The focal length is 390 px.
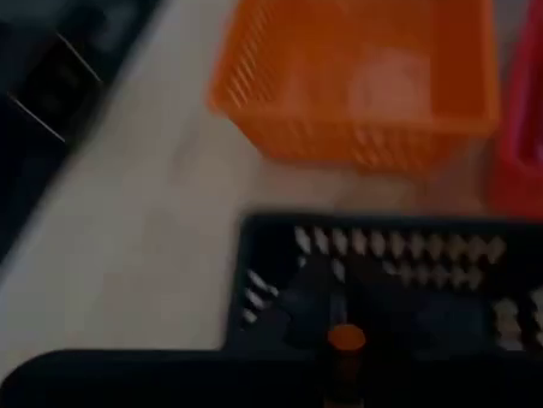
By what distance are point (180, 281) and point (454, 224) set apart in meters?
0.123

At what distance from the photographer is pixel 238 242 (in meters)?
0.132

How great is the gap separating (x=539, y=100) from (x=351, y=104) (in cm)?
9.8

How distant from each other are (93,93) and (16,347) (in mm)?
133

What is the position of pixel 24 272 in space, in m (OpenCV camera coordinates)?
(-0.120, 0.034, 0.199)

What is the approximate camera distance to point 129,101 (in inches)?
9.30

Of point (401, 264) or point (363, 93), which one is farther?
point (363, 93)

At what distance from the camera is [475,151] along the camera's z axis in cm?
19.0

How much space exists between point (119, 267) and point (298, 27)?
0.564 ft

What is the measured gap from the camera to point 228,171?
0.677 feet

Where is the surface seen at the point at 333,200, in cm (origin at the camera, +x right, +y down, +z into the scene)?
(3.1, -0.2, 19.1)

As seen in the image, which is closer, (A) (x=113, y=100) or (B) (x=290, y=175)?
(B) (x=290, y=175)

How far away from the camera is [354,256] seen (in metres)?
0.103

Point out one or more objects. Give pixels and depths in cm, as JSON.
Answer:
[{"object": "orange crayon", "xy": [345, 341], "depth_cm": 7.4}]

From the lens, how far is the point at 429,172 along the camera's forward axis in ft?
0.595

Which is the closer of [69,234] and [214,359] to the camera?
[214,359]

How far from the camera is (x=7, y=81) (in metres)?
0.181

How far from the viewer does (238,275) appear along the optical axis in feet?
0.414
